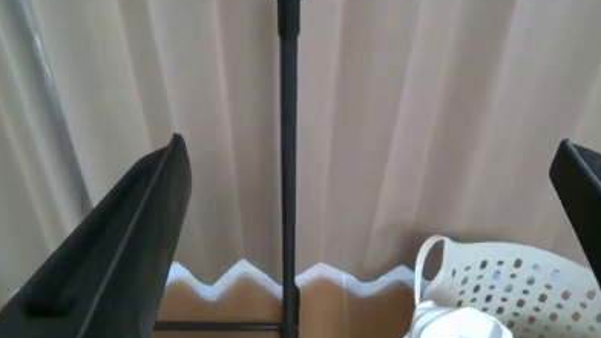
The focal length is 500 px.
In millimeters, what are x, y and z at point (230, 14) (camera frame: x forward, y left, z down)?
(851, 115, -257)

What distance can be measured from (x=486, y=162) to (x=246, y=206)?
0.532 metres

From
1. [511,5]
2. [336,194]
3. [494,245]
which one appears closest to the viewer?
[511,5]

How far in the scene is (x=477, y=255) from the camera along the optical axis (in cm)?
91.6

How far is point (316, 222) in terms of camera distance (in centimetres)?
117.5

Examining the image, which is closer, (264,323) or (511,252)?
(511,252)

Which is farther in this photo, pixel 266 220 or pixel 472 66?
pixel 266 220

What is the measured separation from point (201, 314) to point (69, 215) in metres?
0.368

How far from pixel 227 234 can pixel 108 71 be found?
453mm

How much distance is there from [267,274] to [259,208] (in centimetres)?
21.7

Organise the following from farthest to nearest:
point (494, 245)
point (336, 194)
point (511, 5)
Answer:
point (336, 194)
point (494, 245)
point (511, 5)

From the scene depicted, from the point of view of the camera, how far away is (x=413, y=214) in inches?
44.83

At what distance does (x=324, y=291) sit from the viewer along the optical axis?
4.057ft

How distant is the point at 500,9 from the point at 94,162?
77.5 centimetres

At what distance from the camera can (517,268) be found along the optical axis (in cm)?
94.2

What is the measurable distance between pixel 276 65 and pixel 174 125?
0.725ft

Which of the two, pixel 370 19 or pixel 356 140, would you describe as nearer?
pixel 370 19

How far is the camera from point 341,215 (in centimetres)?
114.5

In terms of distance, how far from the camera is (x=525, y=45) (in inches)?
32.50

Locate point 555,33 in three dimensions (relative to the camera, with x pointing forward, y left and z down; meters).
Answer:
(0.817, -0.433, -0.230)

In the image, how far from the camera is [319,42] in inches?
34.83

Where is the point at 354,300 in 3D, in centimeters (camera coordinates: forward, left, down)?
(121.7, -13.7, 32.5)

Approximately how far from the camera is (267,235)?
1151 mm
